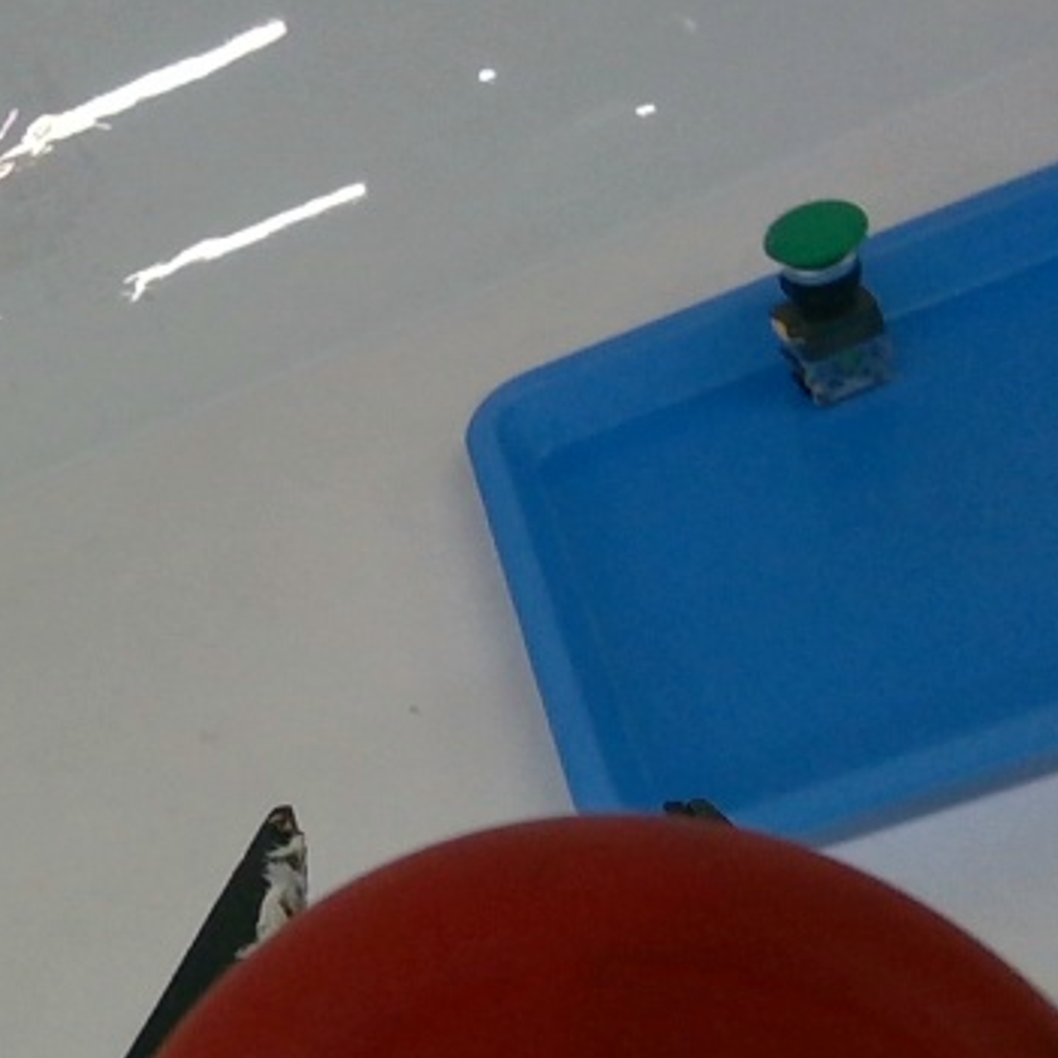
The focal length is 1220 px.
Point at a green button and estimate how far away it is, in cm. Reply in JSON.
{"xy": [818, 233], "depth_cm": 45.5}
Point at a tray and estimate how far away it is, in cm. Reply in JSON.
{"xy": [1053, 432], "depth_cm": 44.5}
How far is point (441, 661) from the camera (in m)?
0.484
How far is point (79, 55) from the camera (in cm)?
63.6
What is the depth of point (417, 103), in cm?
64.2
